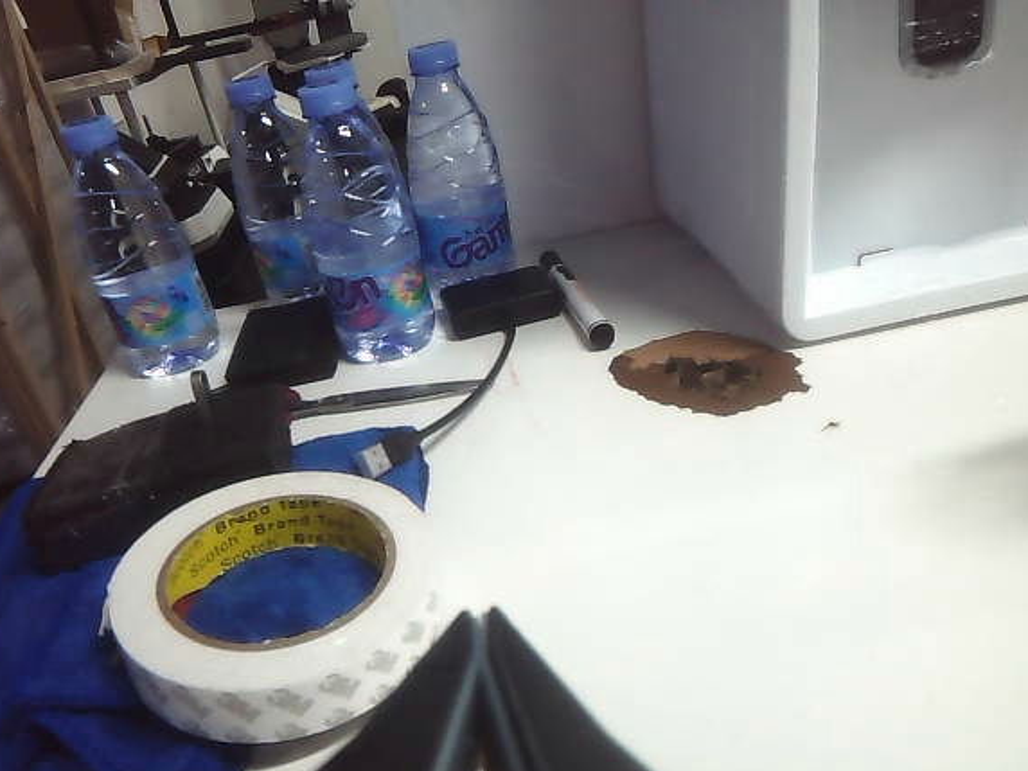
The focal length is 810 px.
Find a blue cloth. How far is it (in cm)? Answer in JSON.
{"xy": [20, 728], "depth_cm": 30.0}
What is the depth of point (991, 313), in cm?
43.1
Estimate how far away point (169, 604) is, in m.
0.305
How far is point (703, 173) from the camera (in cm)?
52.4
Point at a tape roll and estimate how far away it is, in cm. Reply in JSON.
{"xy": [279, 691], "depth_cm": 26.7}
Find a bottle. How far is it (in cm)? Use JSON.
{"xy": [148, 283], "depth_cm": 54.8}
